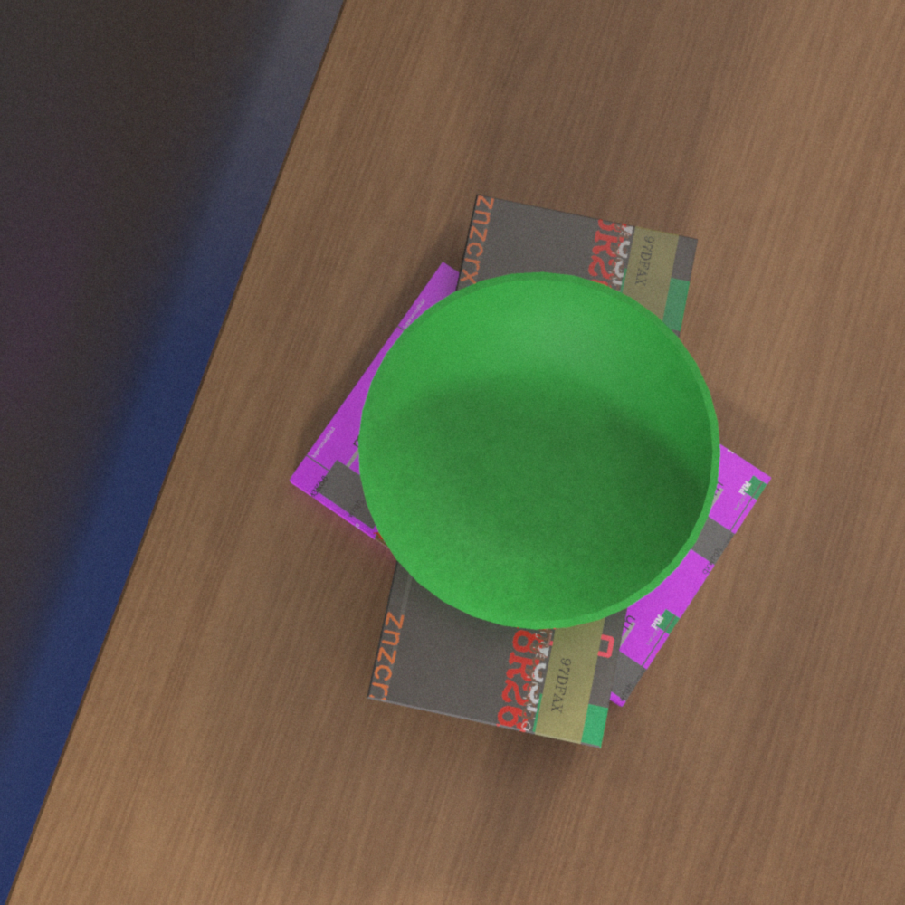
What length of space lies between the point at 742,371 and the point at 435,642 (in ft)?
0.638

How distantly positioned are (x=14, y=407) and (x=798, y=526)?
0.343 meters

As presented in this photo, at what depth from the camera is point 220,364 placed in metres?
0.678

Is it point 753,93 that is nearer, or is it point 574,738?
point 574,738

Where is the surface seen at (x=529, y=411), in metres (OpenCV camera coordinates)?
(0.031, -0.017, 0.610)

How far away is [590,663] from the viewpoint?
59.8 cm

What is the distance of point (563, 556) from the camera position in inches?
23.55

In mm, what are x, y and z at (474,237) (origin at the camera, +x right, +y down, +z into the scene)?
(9, -90, 627)

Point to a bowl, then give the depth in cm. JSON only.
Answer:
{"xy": [538, 450], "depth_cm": 60.8}

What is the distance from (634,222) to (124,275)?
0.785 feet

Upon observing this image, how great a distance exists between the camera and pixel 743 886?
2.102 feet

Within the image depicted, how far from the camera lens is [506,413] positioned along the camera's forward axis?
2.002 ft

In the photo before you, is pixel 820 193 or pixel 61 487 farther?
pixel 820 193

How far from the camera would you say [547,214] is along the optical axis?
24.74 inches

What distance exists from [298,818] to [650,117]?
13.98 inches

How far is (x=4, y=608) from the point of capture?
57.3 cm

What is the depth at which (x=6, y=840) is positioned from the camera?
68.8cm

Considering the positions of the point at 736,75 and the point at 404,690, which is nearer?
the point at 404,690
